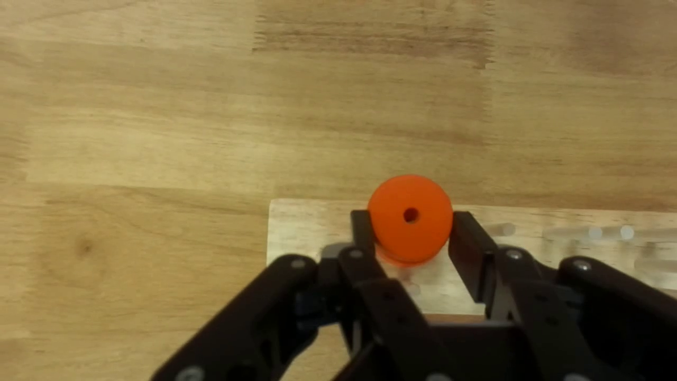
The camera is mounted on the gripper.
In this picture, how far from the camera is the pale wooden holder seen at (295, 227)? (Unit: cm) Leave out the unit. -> 20.0
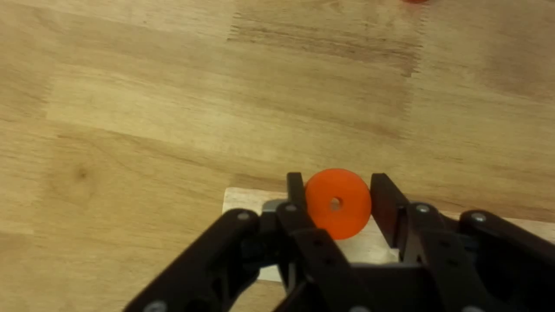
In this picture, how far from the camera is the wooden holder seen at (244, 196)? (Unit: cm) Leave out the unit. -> 19.8
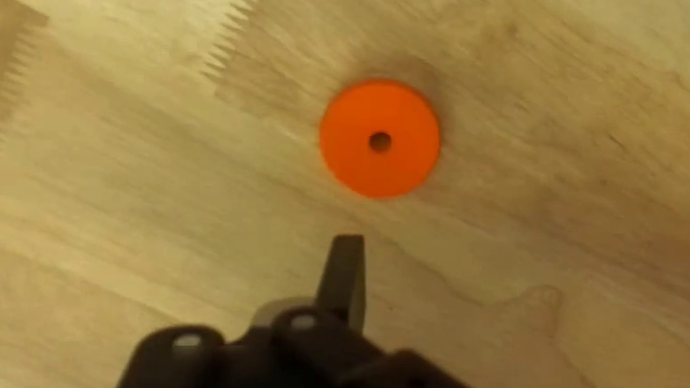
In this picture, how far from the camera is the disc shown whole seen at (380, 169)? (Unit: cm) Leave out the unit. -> 19.6
